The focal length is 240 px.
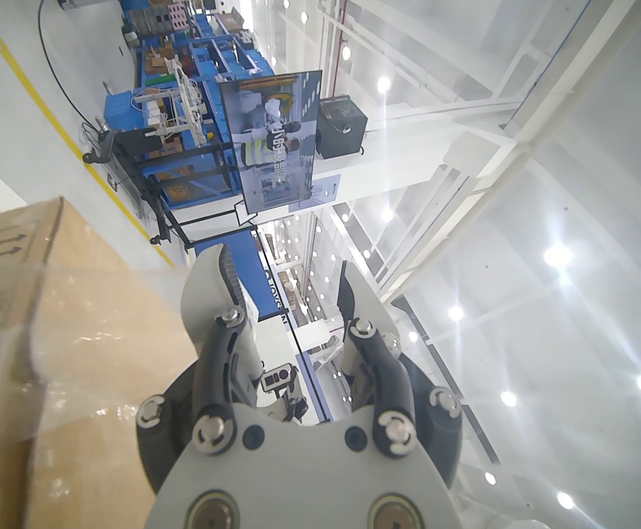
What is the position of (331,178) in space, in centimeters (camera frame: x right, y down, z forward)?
(35.8, -131.8, 347.3)

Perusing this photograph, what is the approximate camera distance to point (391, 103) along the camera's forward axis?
13.619 feet

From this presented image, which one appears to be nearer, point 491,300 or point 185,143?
point 185,143

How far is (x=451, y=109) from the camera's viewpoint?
3750mm

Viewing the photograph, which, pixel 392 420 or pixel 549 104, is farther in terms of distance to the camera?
pixel 549 104

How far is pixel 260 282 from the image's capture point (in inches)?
130.32

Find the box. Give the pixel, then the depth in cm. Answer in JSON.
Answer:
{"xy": [75, 320], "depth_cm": 13.1}

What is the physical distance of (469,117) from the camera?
3.806 m

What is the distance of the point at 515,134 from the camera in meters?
3.562

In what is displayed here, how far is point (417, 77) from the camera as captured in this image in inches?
148.07

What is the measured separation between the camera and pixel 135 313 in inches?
7.91

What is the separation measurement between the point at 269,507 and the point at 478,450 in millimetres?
6734

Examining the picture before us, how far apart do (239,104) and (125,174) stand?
1.263 m

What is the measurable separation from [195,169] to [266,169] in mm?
879

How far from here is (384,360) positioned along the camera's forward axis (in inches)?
3.02

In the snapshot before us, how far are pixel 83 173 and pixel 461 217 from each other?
18.028ft

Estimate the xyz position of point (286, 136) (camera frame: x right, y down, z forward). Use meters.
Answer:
(-0.185, -1.234, 2.204)
